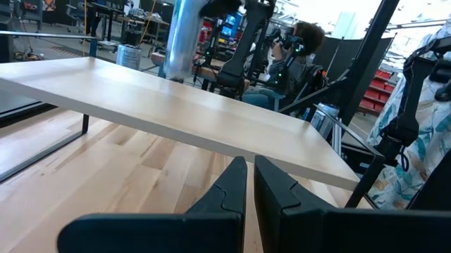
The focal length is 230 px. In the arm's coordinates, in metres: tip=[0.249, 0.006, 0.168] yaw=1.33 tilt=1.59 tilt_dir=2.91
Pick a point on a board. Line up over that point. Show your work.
Board: at (176, 105)
Spot straight below the gripper: below the image
Gap right in the image: about -0.069 m
Gap up in the image: about 0.185 m
Image right, in the arm's axes = (cos(yaw), sin(yaw)) = (cos(1.33), sin(1.33)) = (0.238, 0.971)
Image up, in the arm's axes = (-sin(yaw), cos(yaw)) = (-0.971, 0.238)
Move = gap right * image right + gap up * image up = -0.069 * (0.238, 0.971) + 0.185 * (-0.971, 0.238) = (-0.196, -0.023) m
New position = tip + move = (0.249, 0.006) + (-0.196, -0.023) = (0.053, -0.017) m
Length of the move = sqrt((-0.196)^2 + (-0.023)^2) = 0.197 m
Lined up already (within 0.02 m)? 0.197 >= 0.02, so no
